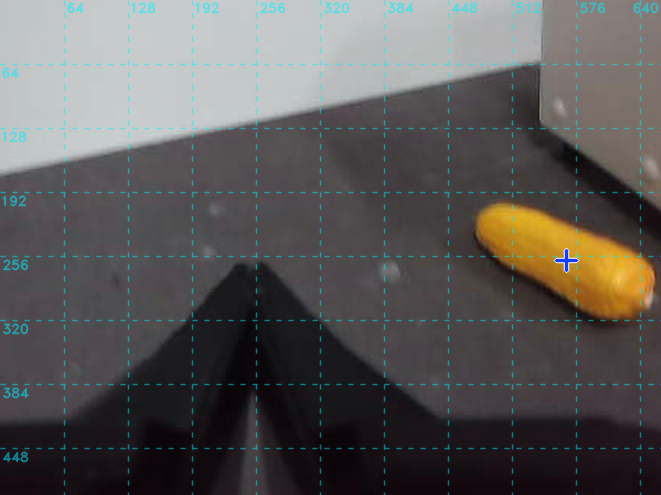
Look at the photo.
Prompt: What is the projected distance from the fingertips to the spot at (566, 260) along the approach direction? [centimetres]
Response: 28.1

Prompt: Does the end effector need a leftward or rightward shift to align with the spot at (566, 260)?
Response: right

